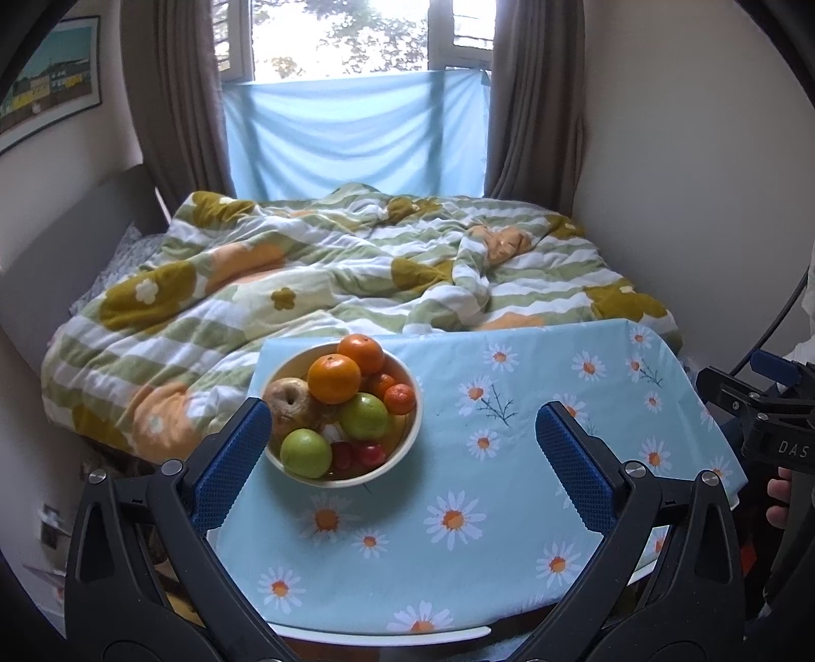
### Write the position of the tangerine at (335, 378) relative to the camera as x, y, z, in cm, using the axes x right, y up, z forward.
(-7.2, -6.8, 31.3)

